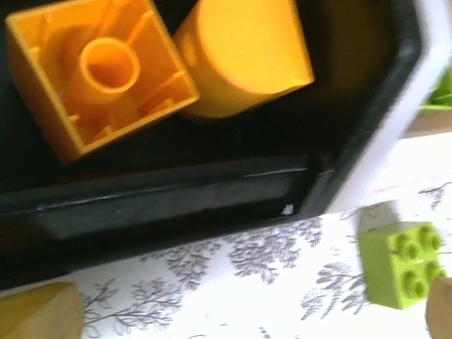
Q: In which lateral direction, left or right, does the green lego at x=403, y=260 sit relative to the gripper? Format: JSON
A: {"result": "right"}
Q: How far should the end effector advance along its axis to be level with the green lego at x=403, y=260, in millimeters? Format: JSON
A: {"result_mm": 59}
